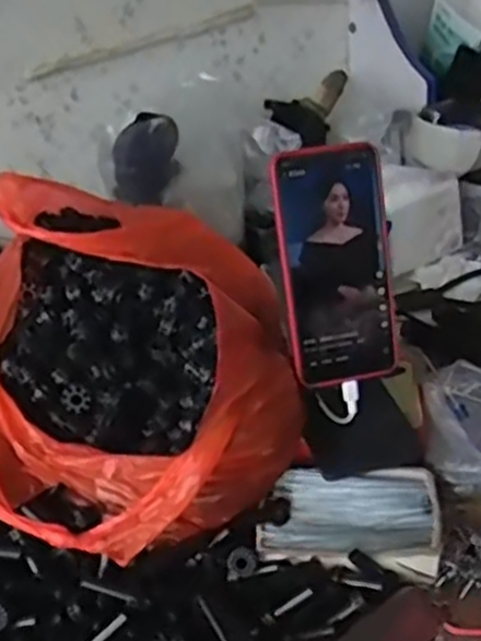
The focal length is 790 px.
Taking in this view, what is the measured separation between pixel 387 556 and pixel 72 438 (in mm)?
227

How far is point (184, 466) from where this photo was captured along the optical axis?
0.50 m

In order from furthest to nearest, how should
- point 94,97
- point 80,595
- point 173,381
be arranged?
1. point 94,97
2. point 173,381
3. point 80,595

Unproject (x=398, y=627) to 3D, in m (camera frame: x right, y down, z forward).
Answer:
(0.102, 0.200, 0.492)

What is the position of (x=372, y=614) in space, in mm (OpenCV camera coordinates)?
(85, 190, 491)

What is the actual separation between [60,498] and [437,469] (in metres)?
0.28

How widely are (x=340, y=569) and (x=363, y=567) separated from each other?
18 millimetres

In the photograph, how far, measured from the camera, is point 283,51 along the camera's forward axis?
0.91 metres

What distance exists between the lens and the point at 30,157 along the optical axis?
0.80 m

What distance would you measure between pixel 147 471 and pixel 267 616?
122 millimetres

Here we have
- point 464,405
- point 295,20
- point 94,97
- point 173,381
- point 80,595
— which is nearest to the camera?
point 80,595

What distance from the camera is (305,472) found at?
58.4 cm

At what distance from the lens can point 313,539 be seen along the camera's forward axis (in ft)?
1.76

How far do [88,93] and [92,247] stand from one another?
0.28 meters

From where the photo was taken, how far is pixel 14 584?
1.590ft

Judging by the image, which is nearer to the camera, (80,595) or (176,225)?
(80,595)

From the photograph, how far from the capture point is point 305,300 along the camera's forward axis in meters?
0.56

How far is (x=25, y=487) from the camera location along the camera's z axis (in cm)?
52.1

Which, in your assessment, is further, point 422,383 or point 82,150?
point 82,150

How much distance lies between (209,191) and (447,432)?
13.10 inches

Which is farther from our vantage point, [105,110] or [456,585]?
[105,110]

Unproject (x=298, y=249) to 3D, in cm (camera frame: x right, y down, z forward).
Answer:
(4.1, -4.8, 55.6)

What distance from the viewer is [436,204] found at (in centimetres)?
80.3
